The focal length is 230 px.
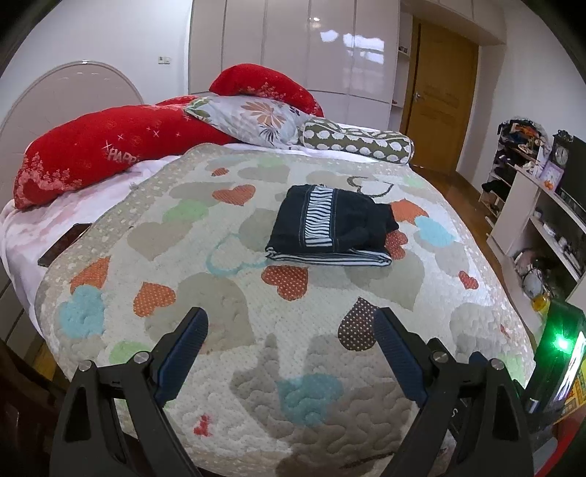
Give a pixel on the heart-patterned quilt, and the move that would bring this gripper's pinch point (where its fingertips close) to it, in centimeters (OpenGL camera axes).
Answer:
(235, 293), offset (-6.5, -2.0, -12.4)

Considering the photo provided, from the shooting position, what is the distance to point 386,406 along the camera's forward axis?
155 mm

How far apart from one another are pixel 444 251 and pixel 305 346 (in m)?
0.300

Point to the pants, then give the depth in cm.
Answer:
(331, 225), 30.3 cm

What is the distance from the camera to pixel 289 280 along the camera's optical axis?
276mm

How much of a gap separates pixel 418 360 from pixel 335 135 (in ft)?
2.496

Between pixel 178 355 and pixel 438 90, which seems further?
pixel 438 90

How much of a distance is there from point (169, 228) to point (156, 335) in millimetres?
207

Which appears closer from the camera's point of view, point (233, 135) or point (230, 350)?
point (230, 350)

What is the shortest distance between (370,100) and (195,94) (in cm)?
180.0

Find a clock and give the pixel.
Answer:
(561, 156)

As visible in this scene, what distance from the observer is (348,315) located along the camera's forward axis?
9.39 inches

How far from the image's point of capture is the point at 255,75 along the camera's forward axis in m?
0.675

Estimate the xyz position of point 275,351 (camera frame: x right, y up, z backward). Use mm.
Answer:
(-15, -101, -202)

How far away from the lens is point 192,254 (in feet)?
0.994

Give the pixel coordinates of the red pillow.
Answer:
(95, 146)

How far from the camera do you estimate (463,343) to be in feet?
0.646

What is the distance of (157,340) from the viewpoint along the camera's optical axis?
7.58 inches

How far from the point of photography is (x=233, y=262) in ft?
0.967

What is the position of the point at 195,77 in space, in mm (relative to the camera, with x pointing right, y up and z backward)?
(-1013, 1804, -1737)

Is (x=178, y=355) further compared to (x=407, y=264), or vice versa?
(x=407, y=264)
